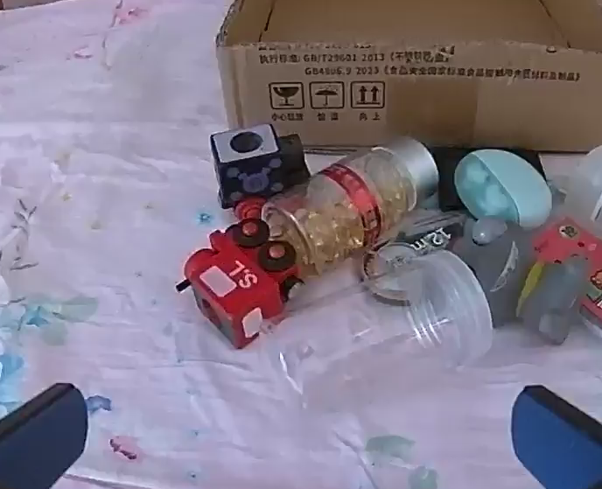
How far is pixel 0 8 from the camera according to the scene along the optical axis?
61.5 centimetres

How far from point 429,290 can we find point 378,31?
268 mm

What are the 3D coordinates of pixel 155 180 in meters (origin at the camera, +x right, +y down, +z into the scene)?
(-0.090, -0.039, 0.394)

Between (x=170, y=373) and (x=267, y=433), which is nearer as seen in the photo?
(x=267, y=433)

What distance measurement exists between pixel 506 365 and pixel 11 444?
9.53 inches

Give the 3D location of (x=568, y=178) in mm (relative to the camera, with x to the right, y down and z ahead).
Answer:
(167, -41, 382)

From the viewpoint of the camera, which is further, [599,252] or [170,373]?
[599,252]

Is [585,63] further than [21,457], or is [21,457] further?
[585,63]

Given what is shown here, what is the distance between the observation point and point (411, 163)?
0.339 meters

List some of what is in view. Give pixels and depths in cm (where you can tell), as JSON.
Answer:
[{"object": "capsule bottle", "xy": [362, 210], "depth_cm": 32.0}, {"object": "cardboard box", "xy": [428, 87], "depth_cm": 36.6}, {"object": "clear plastic jar", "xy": [388, 324]}, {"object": "red toy train", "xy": [244, 280], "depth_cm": 30.2}]

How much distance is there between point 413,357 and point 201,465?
109 mm

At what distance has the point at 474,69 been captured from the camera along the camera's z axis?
1.163 feet

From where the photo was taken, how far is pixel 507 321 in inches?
11.63

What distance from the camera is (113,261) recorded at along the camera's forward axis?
13.74 inches

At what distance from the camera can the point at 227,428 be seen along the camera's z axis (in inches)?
10.93

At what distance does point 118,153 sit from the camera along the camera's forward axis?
1.351ft

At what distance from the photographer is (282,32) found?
1.621ft

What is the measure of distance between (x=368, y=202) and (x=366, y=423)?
109 mm
